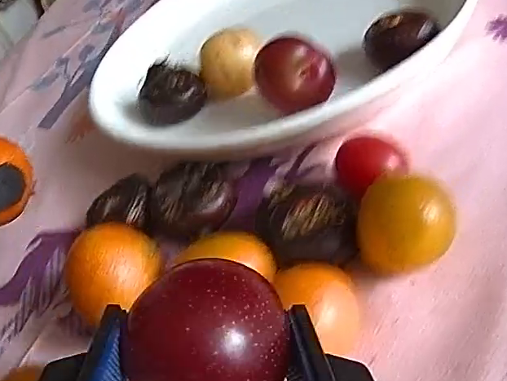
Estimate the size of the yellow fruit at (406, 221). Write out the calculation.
Actual span ~ 3.4 cm
Edge pixels: (406, 174), (406, 271)
Apparent span = 271 - 174 = 97 px
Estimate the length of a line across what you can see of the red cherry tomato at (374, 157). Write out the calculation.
Actual span ~ 2.8 cm
Edge pixels: (336, 179), (395, 145)
Apparent span = sqrt((395 - 336)**2 + (179 - 145)**2) = 68 px
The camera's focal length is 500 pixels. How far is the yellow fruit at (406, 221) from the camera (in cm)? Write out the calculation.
Depth = focal length * actual span / apparent span = 500 * 3.4 / 97 = 17.5 cm
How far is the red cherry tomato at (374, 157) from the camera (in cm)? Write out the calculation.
Depth = focal length * actual span / apparent span = 500 * 2.8 / 68 = 20.6 cm
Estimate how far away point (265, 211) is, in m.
0.205
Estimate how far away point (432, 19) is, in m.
0.227
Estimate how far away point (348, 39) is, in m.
0.292
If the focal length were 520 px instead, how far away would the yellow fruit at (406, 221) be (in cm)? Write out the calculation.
Depth = focal length * actual span / apparent span = 520 * 3.4 / 97 = 18.2 cm
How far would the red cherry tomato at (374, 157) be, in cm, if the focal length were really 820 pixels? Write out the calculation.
Depth = focal length * actual span / apparent span = 820 * 2.8 / 68 = 33.8 cm
